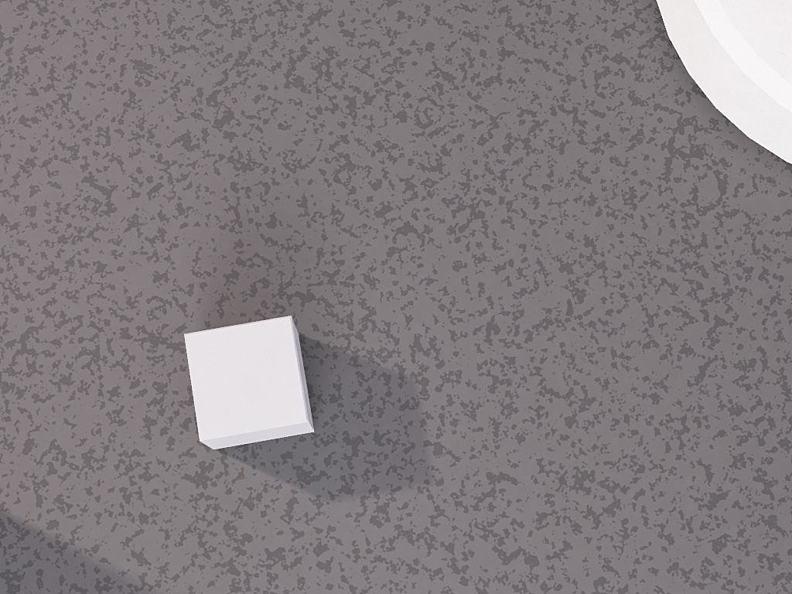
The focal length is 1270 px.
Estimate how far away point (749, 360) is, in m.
0.344
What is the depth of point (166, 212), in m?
0.351
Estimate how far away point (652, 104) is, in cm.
35.9
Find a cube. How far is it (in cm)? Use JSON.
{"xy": [248, 383], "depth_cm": 31.4}
